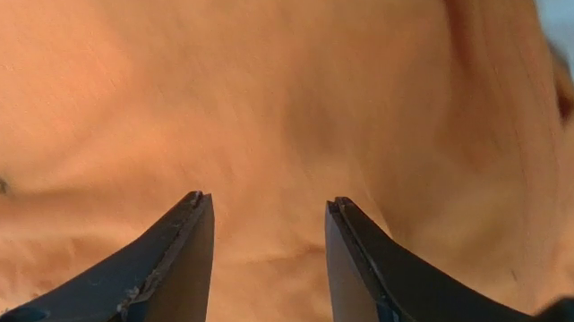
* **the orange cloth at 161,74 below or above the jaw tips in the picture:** above
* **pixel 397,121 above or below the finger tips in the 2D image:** above
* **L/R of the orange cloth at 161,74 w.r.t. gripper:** left
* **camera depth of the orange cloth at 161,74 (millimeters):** 172
